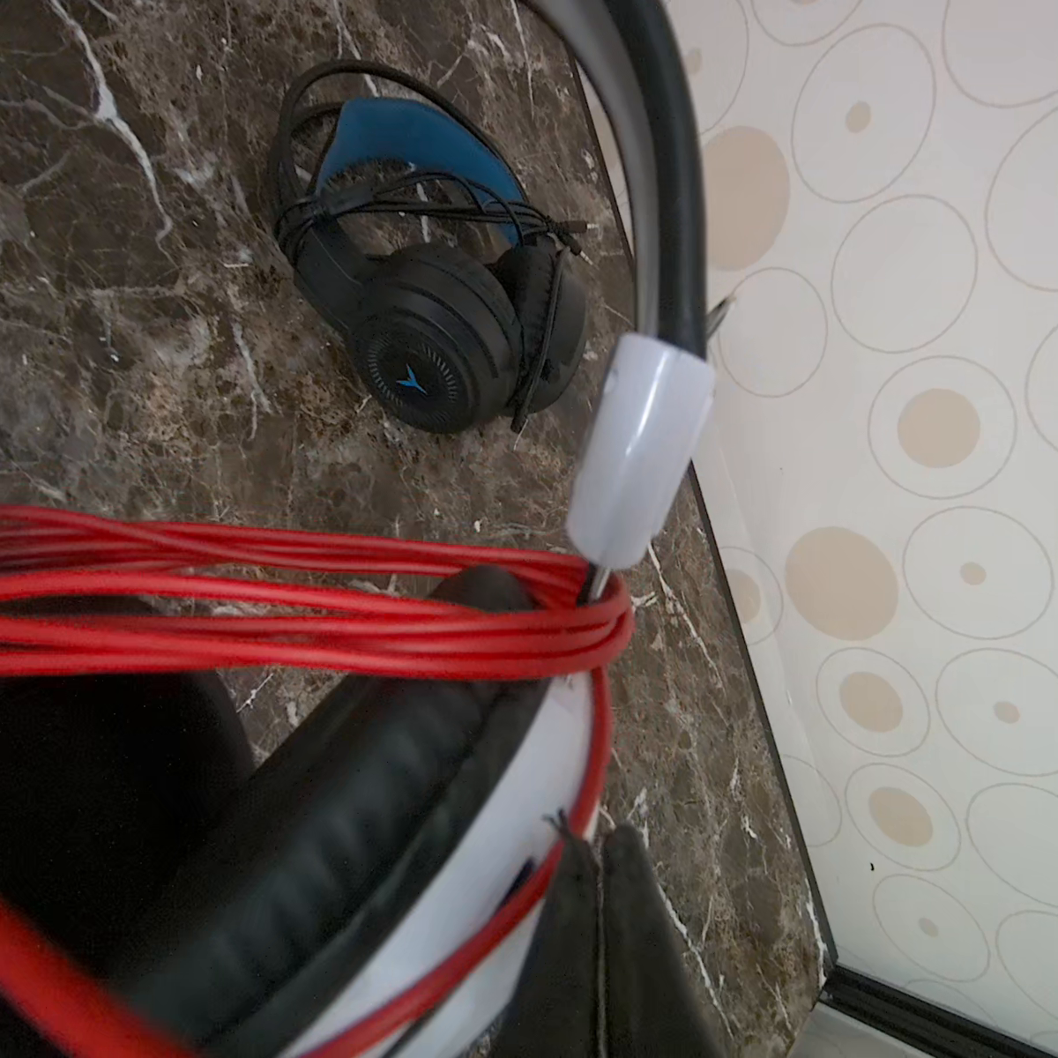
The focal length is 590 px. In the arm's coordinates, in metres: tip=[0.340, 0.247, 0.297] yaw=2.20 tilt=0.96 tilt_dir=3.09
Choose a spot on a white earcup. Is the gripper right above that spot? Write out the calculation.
White earcup: at (472, 880)
Going straight down, the gripper lands at: (215, 731)
Offset right in the picture ≈ -0.016 m, after correcting for the viewing angle (in raw pixels, the point is right of the landing spot)
Offset up in the picture ≈ 0.000 m
Picture right, in the arm's axes = (cos(yaw), sin(yaw)) = (cos(2.20), sin(2.20)) = (-0.589, 0.808)
Picture up, in the arm's axes = (-sin(yaw), cos(yaw)) = (-0.808, -0.589)
Move = offset right × picture right + offset up × picture up = -0.016 × (-0.589, 0.808) + 0.000 × (-0.808, -0.589) = (0.009, -0.013) m
New position = tip + move = (0.340, 0.247) + (0.009, -0.013) = (0.349, 0.234) m
Length of the move = √(0.009² + (-0.013)²) = 0.016 m
Lined up (within 0.02 m)? 0.016 < 0.02, so yes
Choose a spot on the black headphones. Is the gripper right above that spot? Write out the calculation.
Black headphones: at (434, 302)
Going straight down, the gripper lands at: (215, 731)
Offset right in the picture ≈ 0.054 m
Offset up in the picture ≈ 0.200 m
Picture right, in the arm's axes = (cos(yaw), sin(yaw)) = (cos(2.20), sin(2.20)) = (-0.589, 0.808)
Picture up, in the arm's axes = (-sin(yaw), cos(yaw)) = (-0.808, -0.589)
Move = offset right × picture right + offset up × picture up = 0.054 × (-0.589, 0.808) + 0.200 × (-0.808, -0.589) = (-0.193, -0.074) m
New position = tip + move = (0.340, 0.247) + (-0.193, -0.074) = (0.147, 0.173) m
Length of the move = √((-0.193)² + (-0.074)²) = 0.207 m
Lined up (within 0.02 m)? 0.207 ≥ 0.02, so no
